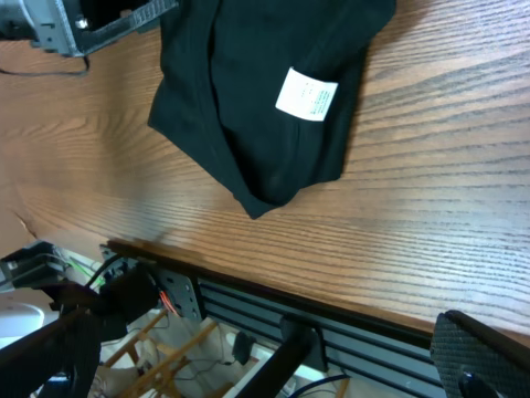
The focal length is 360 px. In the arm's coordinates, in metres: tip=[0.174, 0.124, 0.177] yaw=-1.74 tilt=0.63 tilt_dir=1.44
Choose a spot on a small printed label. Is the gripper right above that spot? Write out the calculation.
Small printed label: pixel (307, 93)
Going straight down, the gripper lands at: (440, 149)
Gap right in the picture: about -0.085 m
Gap up in the picture: about 0.030 m
Picture right, in the arm's axes = (cos(yaw), sin(yaw)) = (cos(-1.74), sin(-1.74)) = (-0.168, -0.986)
Picture up, in the arm's axes = (-sin(yaw), cos(yaw)) = (0.986, -0.168)
Move = gap right * picture right + gap up * picture up = -0.085 * (-0.168, -0.986) + 0.030 * (0.986, -0.168) = (0.044, 0.079) m
Goal = tip + move = (0.174, 0.124) + (0.044, 0.079) = (0.218, 0.203) m
Distance to move = sqrt(0.044^2 + 0.079^2) = 0.090 m
Lined up (within 0.02 m)? 0.090 >= 0.02, so no
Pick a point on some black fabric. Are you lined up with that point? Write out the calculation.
Black fabric: pixel (236, 42)
Going straight down, the gripper lands at: (440, 149)
Gap right in the picture: about -0.162 m
Gap up in the picture: about 0.060 m
Picture right, in the arm's axes = (cos(yaw), sin(yaw)) = (cos(-1.74), sin(-1.74)) = (-0.168, -0.986)
Picture up, in the arm's axes = (-sin(yaw), cos(yaw)) = (0.986, -0.168)
Move = gap right * picture right + gap up * picture up = -0.162 * (-0.168, -0.986) + 0.060 * (0.986, -0.168) = (0.086, 0.150) m
Goal = tip + move = (0.174, 0.124) + (0.086, 0.150) = (0.260, 0.274) m
Distance to move = sqrt(0.086^2 + 0.150^2) = 0.173 m
Lined up (within 0.02 m)? 0.173 >= 0.02, so no
